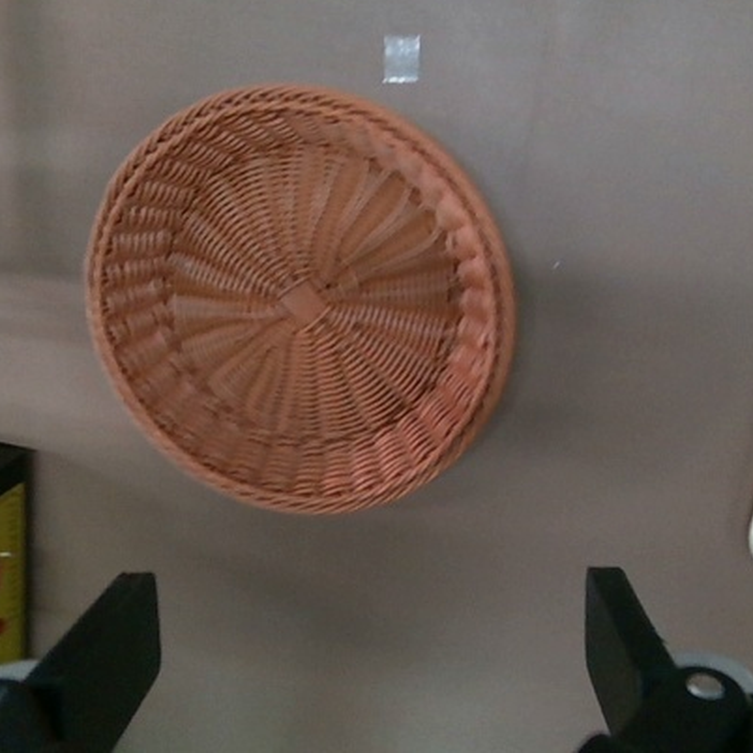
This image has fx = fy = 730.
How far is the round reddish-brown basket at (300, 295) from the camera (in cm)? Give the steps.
True size ≈ 28.7 cm
Edges: (88, 299), (514, 299)
Size in the image = 514 - 88 = 426 px
Distance from the camera = focal length * true size / size in the image = 730 * 28.7 / 426 = 49.2 cm
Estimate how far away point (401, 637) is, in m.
0.599
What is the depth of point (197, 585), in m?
0.613
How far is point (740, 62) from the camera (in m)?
0.465
